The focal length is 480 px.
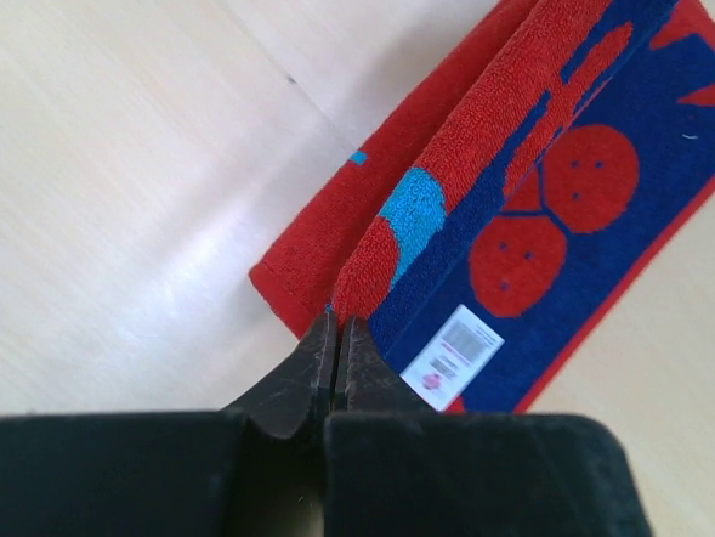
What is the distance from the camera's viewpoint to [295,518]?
6.3 centimetres

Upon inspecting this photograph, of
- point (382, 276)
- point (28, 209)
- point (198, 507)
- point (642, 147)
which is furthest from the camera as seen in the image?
point (642, 147)

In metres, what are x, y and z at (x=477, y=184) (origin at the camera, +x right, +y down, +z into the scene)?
(0.041, -0.029, 0.163)

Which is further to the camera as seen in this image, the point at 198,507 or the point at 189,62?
the point at 189,62

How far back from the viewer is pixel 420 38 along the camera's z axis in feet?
0.752

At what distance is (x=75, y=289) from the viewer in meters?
0.218

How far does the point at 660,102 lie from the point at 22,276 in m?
0.322

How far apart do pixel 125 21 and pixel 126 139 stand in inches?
2.02

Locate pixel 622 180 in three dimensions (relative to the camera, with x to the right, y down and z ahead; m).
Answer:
(0.137, -0.045, 0.243)

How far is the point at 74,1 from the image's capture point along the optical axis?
0.677 feet

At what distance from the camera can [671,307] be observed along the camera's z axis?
0.265 metres

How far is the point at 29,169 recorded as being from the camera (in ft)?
0.689

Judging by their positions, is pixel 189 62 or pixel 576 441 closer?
pixel 576 441

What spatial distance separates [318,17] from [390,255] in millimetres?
136

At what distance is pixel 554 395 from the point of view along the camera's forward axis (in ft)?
0.850

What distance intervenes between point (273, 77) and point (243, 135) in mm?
31

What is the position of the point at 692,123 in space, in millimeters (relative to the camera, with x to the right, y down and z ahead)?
(175, -76, 244)

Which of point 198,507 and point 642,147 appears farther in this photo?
point 642,147

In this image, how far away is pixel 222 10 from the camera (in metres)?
0.215

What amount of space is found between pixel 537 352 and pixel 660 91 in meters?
0.149

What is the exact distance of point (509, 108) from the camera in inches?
6.35

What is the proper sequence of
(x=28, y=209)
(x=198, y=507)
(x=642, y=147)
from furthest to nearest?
(x=642, y=147)
(x=28, y=209)
(x=198, y=507)

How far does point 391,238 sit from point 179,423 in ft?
0.399
